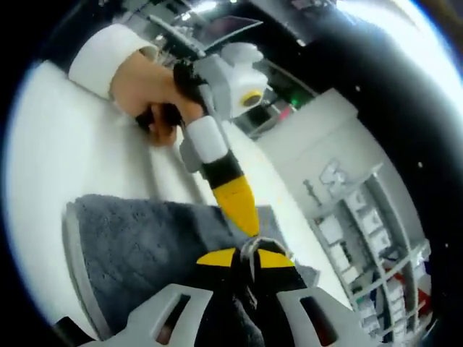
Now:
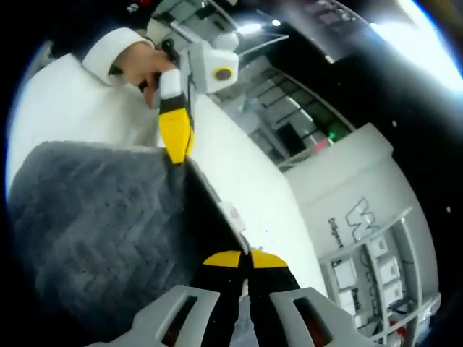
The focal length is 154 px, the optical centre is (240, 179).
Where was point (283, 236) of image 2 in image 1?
[276, 197]
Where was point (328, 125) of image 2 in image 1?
[289, 92]
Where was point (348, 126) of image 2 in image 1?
[310, 93]
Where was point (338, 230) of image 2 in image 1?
[314, 190]
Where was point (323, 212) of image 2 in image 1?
[297, 175]
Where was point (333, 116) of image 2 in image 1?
[293, 84]
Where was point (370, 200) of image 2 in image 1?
[340, 160]
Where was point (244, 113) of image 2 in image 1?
hidden
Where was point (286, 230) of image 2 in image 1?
[276, 192]
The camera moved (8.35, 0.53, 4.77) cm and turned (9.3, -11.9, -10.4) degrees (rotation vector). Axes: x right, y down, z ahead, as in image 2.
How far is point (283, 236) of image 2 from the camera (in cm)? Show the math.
In image 1: (276, 197)
Lens distortion: too large to triangulate
Depth ≈ 45.5 cm
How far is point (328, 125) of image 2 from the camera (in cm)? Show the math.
In image 1: (289, 92)
Lens distortion: too large to triangulate
Depth ≈ 310.8 cm
